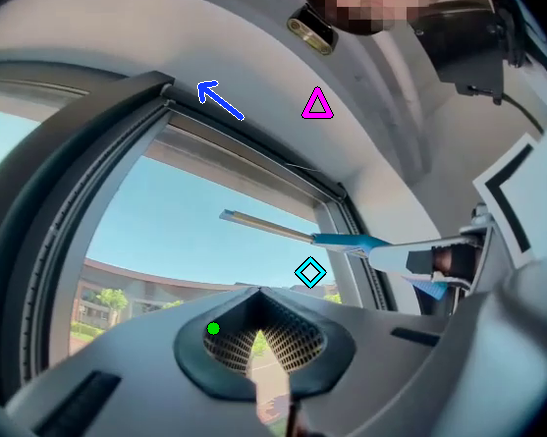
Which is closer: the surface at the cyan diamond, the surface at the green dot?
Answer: surface at the green dot
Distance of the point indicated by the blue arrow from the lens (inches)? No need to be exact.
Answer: 13
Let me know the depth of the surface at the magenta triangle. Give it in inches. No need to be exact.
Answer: 17
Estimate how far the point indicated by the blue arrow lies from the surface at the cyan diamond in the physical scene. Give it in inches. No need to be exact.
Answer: 32
